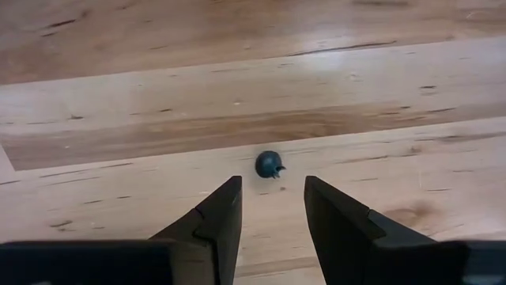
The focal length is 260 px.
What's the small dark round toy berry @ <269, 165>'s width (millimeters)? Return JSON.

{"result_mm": 15}

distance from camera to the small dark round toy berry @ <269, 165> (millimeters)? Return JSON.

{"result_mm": 135}

